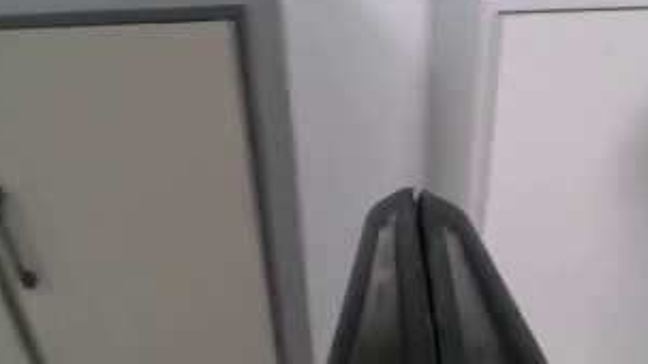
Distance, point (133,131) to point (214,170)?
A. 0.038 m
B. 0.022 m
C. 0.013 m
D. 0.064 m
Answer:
D
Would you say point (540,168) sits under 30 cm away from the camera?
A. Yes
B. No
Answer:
B
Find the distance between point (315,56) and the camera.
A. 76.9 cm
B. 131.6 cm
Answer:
A
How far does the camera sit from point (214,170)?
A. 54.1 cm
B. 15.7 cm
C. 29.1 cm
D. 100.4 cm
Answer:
A
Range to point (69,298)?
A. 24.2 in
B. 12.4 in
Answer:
A
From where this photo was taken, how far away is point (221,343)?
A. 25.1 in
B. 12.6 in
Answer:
A
